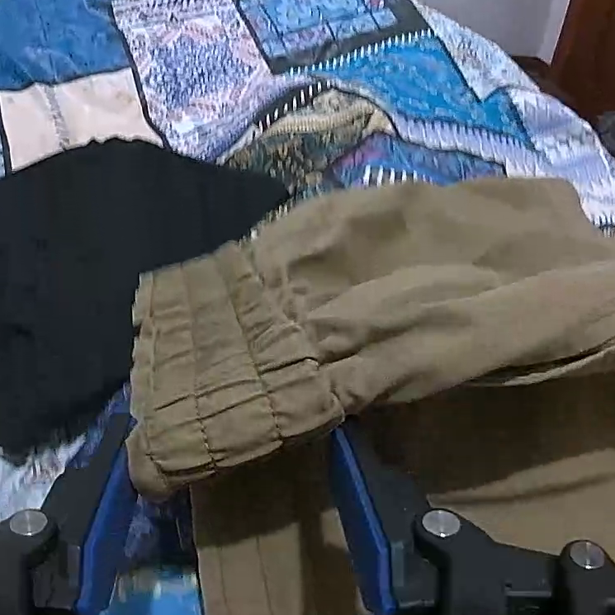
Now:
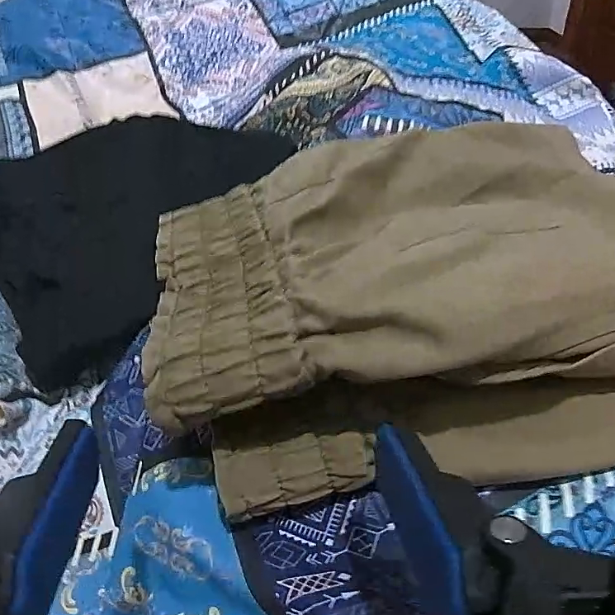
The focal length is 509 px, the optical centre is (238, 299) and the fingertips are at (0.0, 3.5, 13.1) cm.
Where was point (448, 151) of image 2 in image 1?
[453, 208]
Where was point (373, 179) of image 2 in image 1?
[375, 231]
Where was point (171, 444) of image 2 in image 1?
[150, 545]
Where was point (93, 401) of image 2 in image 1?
[66, 462]
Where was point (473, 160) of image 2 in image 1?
[477, 219]
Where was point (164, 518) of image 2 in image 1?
out of view
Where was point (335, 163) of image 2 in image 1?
[334, 211]
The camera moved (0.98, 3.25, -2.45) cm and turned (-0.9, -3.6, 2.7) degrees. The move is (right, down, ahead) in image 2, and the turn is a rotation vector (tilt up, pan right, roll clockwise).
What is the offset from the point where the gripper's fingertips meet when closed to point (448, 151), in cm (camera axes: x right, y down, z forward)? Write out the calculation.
Same point in image 1: (453, 208)
Lens distortion: too large to triangulate
Estimated depth: about 25.2 cm
Right of the camera: about 11.5 cm
Down from the camera: about -8.1 cm
Offset = (right, down, depth) - fingertips = (11.5, -8.1, 25.2) - (0.0, 3.5, 13.1) = (11.5, -11.6, 12.1) cm
Between the fingers? no
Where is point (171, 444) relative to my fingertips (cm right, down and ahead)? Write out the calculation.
Same point in image 1: (150, 545)
Lens distortion: too large to triangulate
Estimated depth: about 19.8 cm
Right of the camera: about -2.7 cm
Down from the camera: about 5.8 cm
Offset = (right, down, depth) - fingertips = (-2.7, 5.8, 19.8) - (0.0, 3.5, 13.1) = (-2.7, 2.3, 6.7) cm
Between the fingers? no
